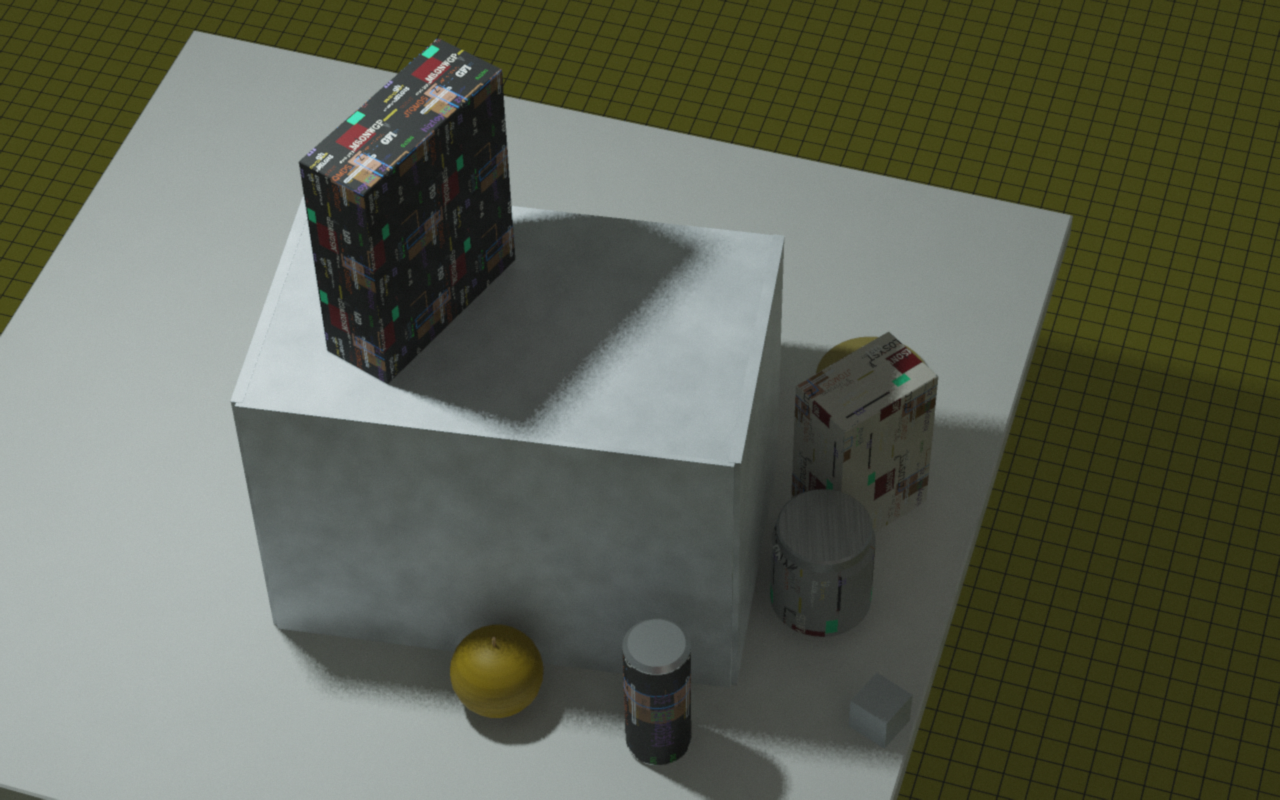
Say which is more distant from the camera: point (200, 181) or the box at (410, 209).

point (200, 181)

Say which is more distant from the camera: point (1137, 8) or the can at (657, 691).

point (1137, 8)

Say which is more distant from the camera: point (143, 38) or point (619, 287).

point (143, 38)

From where this photo was taken, how far away is point (713, 665)? (Unit: m)

around 2.27 meters

Point (399, 254) is how far from the camera? (Unit: m)

around 2.05 meters

Estimate the distance that separates the box at (410, 209) and the can at (657, 691). (Unit: m)

around 0.42 meters

I'd like to know the distance between point (143, 38) and point (200, 181). (Unit: m)

around 1.14 meters

What's the depth to point (691, 630)? (Unit: m)

around 2.23 meters

